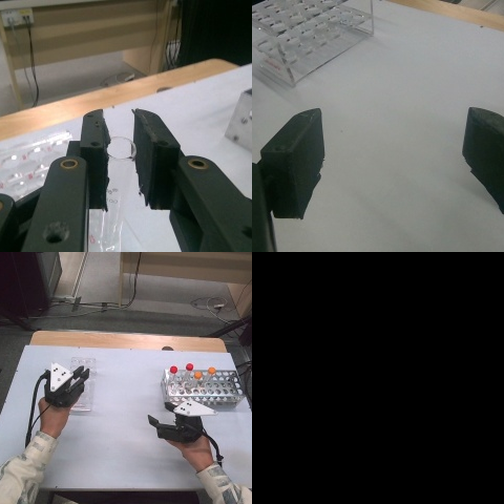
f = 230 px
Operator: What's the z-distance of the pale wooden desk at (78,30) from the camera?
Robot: 142 cm, roughly.
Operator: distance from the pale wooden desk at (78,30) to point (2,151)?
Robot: About 139 cm apart.
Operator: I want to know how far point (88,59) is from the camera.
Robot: 242 cm.
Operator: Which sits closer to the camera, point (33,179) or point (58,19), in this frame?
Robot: That would be point (33,179).
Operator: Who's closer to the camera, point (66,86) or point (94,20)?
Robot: Point (94,20) is closer to the camera.
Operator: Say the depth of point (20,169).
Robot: Estimated at 19 cm.
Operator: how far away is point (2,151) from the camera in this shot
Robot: I'd say 20 cm.
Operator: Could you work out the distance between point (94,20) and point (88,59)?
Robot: The distance is about 100 cm.
